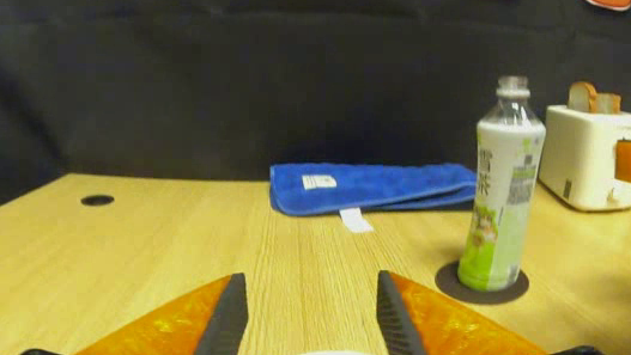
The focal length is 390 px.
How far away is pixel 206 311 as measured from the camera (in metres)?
0.12

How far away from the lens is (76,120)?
2.099 ft

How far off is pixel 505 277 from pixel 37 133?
2.754 ft

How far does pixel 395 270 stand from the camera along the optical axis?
0.41 metres

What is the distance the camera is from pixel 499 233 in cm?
32.5

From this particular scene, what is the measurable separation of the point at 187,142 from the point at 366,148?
33.5cm

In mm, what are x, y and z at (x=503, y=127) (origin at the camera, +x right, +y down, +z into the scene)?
(156, -42, 288)

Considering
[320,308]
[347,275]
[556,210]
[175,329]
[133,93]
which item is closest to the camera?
[175,329]

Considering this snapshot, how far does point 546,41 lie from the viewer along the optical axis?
57.5 cm

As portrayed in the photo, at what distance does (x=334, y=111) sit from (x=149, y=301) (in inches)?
18.87

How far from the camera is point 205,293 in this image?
5.34 inches

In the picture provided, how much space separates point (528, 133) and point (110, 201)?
0.61 m

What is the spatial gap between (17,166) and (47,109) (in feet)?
0.54

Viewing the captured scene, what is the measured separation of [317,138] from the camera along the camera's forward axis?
69.7 cm

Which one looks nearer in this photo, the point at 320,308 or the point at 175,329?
the point at 175,329

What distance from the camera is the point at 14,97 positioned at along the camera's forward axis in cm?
58.2

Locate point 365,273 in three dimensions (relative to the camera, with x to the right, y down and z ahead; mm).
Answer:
(56, 123, 415)

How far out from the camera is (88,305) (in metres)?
0.31

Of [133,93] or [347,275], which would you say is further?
[133,93]

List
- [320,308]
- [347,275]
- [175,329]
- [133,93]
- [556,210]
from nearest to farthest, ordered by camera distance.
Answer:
[175,329], [320,308], [347,275], [556,210], [133,93]

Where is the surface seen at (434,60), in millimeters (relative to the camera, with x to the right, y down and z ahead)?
(206, -223, 605)

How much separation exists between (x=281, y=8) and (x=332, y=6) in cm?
8.8
